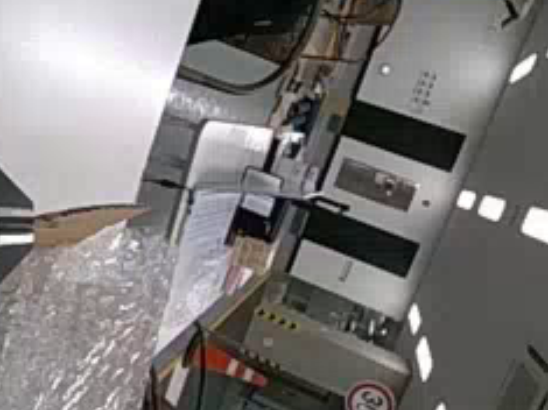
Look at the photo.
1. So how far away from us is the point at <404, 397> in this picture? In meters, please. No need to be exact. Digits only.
7.5
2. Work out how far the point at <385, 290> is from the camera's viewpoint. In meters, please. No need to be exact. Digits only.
10.1
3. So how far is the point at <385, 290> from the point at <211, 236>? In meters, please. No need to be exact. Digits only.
9.3
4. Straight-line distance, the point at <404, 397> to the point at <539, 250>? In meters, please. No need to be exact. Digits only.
3.6
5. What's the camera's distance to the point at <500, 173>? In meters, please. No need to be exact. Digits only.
7.5
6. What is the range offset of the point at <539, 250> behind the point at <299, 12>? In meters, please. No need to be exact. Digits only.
3.8
